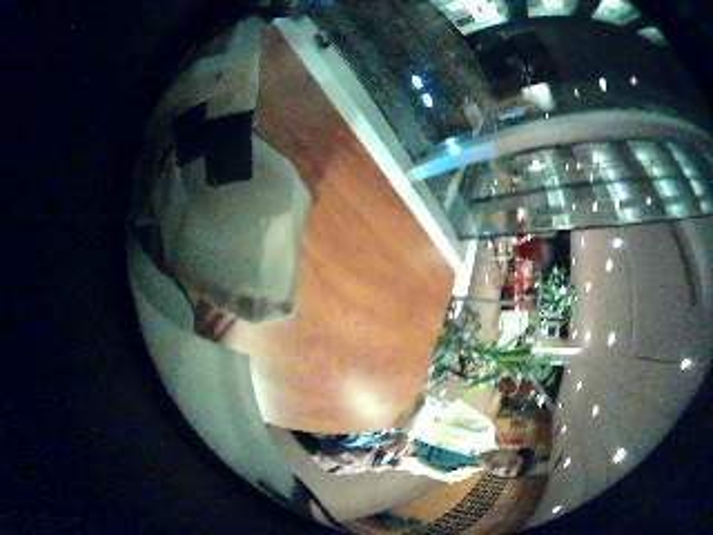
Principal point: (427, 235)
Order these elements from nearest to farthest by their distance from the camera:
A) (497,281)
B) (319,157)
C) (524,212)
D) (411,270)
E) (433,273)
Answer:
(319,157)
(411,270)
(433,273)
(524,212)
(497,281)

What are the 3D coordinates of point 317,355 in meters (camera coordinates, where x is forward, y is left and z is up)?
(0.229, 0.204, -0.222)

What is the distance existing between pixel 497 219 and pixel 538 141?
613 mm

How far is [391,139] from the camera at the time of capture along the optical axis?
2.636 feet

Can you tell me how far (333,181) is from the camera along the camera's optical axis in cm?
29.8

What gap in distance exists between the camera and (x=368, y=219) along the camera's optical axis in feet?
1.201

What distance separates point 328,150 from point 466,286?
1.321 meters

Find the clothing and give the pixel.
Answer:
(223,235)

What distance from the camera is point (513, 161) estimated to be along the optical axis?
2.426ft

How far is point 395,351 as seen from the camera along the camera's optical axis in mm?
380

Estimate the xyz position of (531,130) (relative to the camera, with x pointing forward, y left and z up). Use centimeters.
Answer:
(51.7, -40.4, 41.0)

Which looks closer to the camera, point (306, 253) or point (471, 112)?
point (306, 253)

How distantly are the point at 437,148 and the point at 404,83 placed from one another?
359mm

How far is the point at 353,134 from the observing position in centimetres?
33.6

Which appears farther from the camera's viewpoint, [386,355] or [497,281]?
[497,281]

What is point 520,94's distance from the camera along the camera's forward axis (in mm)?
479

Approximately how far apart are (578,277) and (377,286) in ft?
16.817

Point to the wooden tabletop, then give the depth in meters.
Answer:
(357, 290), 0.324 meters

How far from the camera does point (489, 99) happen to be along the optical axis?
0.538 m
